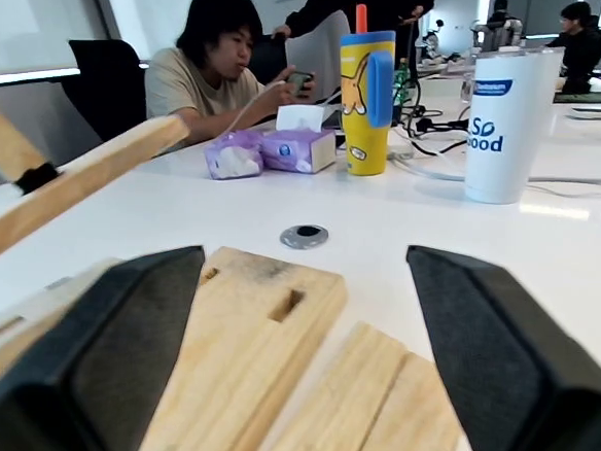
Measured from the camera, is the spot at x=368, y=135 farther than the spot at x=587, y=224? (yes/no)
Yes
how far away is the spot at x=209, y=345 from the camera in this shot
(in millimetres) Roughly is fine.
~195 mm
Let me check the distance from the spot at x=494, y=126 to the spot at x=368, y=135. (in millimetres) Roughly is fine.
~190 mm
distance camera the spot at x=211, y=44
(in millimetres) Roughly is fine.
~1036 mm
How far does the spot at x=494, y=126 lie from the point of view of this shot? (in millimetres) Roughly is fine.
~370 mm
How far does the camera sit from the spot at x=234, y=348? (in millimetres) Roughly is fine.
~191 mm
